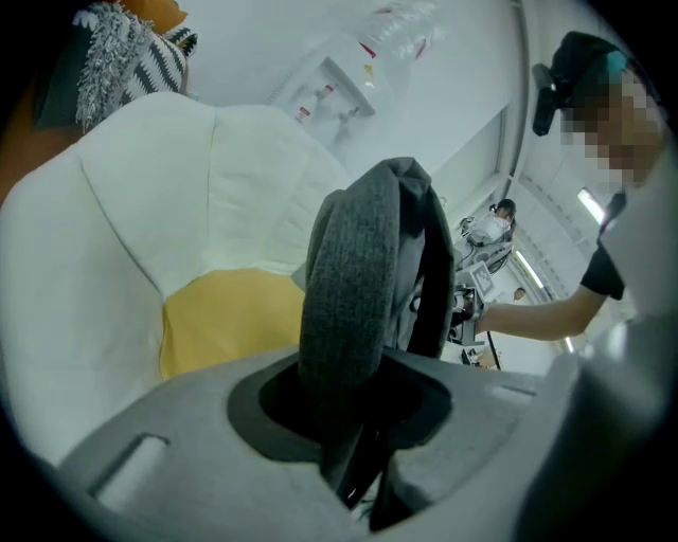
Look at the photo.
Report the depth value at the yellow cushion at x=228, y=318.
256mm
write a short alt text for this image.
fisheye view of grey fabric in a gripper beside a white and yellow padded seat.
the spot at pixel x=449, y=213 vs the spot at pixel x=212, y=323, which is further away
the spot at pixel x=449, y=213
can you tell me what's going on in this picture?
a gripper-mounted fisheye view shows a piece of dark grey fabric held up in front of a white padded seat with a yellow middle, while a person in a cap reaches in from the right.
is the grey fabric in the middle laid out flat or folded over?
it's folded over.
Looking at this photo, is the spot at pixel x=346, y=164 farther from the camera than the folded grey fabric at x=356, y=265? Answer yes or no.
yes
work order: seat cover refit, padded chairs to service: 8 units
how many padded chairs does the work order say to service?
the work order says 8 units.
